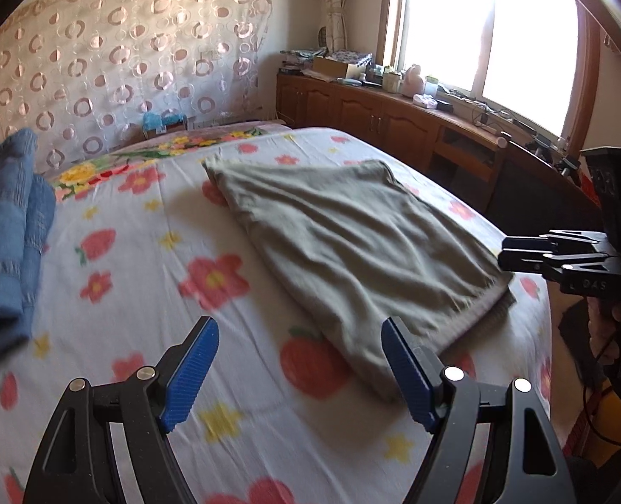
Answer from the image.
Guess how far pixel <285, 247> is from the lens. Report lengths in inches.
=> 8.0 inches
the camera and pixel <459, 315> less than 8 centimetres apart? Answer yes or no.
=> No
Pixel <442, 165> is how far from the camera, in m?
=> 1.238 metres
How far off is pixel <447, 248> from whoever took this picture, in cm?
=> 23.1 centimetres
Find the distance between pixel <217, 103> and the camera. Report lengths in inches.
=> 66.4 inches
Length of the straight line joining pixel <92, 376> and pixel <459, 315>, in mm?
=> 264 millimetres
